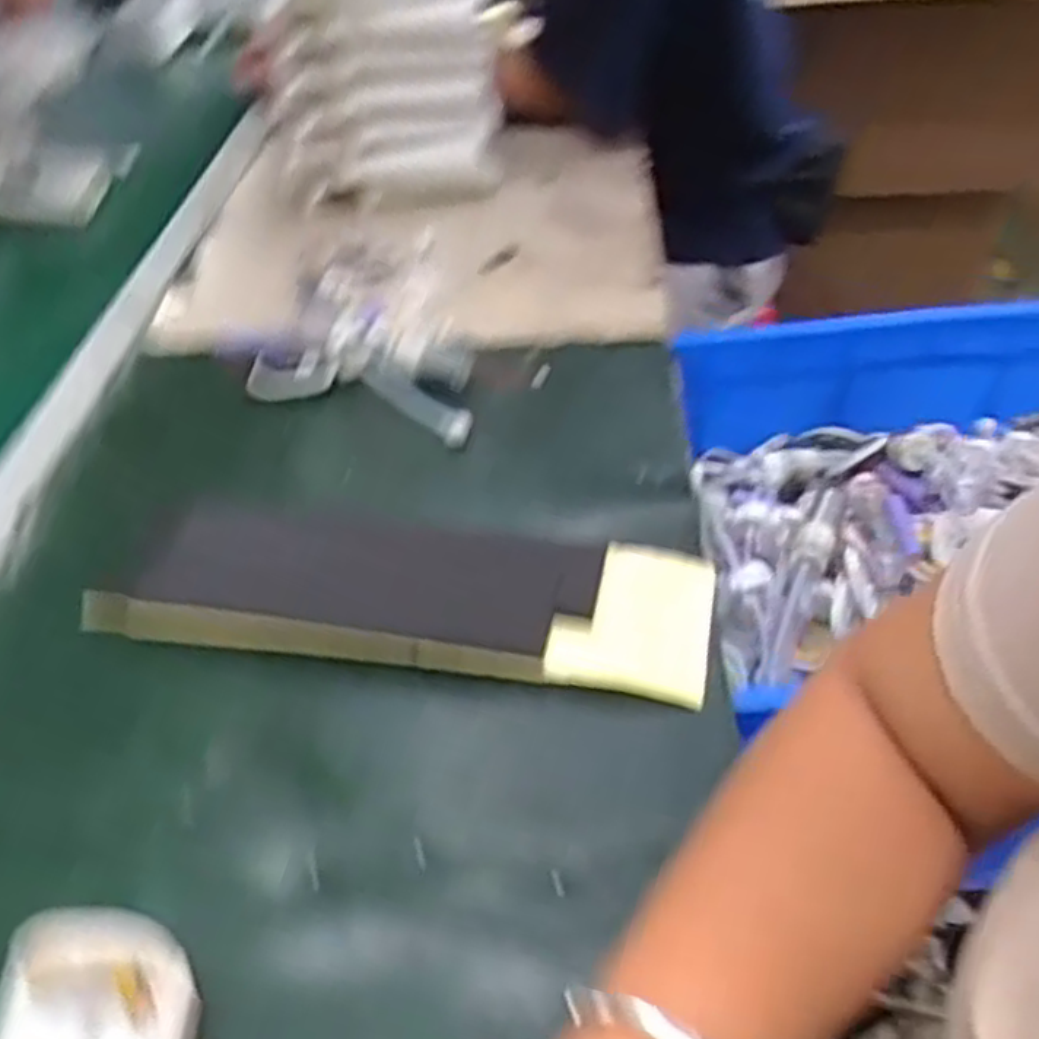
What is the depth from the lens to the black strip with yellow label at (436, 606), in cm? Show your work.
Edges: (80, 598), (707, 674)
Physical size across the line of sight ≈ 33.4 cm
Apparent size = √((707 - 80)² + (674 - 598)²) = 632 px
Focal length ≈ 990 px
Distance from the camera = focal length × physical size / apparent size = 990 × 33.4 / 632 = 52.3 cm
